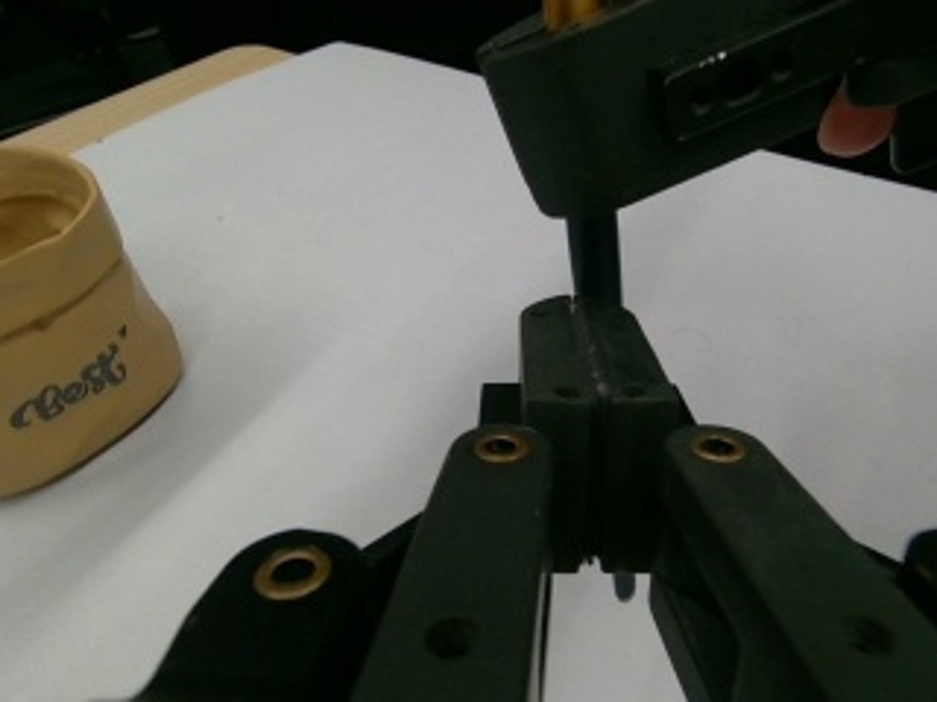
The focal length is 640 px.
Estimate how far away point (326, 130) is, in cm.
36.8
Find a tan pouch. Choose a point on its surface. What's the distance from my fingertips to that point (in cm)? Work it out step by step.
Where the fingertips would meet: at (587, 362), depth ≈ 11.2 cm
Tan pouch: at (45, 355), depth ≈ 17.6 cm
Ahead = object depth - fingertip depth = 17.6 - 11.2 = 6.4 cm
Right of the fingertips ≈ -14.6 cm
Down from the fingertips ≈ -0.1 cm
Straight-line distance = √(ahead² + right² + down²) = √(6.4² + (-14.6)² + (-0.1)²) = 15.9 cm
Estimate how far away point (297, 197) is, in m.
0.320
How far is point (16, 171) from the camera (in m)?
0.197
